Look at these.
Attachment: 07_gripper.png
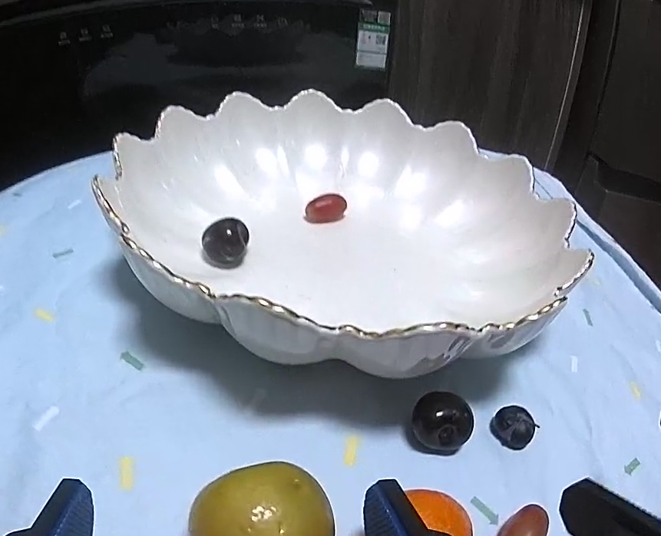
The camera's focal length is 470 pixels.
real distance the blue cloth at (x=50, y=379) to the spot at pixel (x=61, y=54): 473 mm.
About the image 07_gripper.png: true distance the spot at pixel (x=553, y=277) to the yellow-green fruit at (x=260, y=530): 196 mm.
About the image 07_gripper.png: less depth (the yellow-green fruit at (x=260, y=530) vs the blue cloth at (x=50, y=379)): The yellow-green fruit.
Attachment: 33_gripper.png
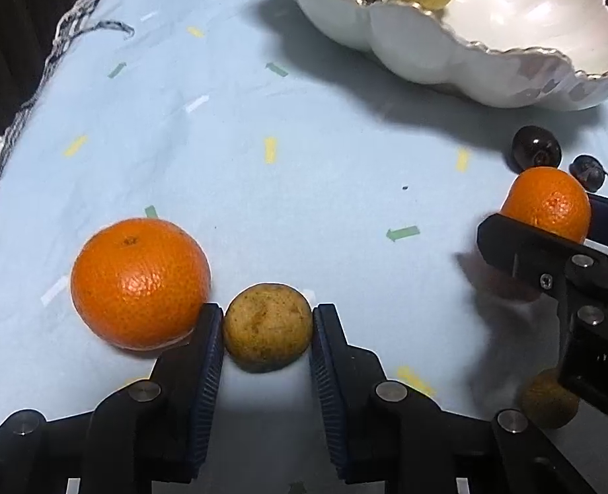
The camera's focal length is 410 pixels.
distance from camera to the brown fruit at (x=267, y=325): 105 mm.
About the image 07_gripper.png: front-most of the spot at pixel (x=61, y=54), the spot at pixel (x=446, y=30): The spot at pixel (x=61, y=54).
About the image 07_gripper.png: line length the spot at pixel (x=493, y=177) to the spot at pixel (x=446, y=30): 365 mm.
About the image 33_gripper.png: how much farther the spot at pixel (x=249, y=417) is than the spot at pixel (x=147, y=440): 54 mm.
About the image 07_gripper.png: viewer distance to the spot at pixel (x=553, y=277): 235 mm.
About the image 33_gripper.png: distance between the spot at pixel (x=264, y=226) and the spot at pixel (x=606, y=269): 120 mm.
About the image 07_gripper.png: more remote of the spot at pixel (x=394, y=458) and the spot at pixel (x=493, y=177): The spot at pixel (x=493, y=177).
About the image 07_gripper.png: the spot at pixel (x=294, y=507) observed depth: 123 mm.
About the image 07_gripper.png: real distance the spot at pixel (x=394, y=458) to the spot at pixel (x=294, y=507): 75 mm.
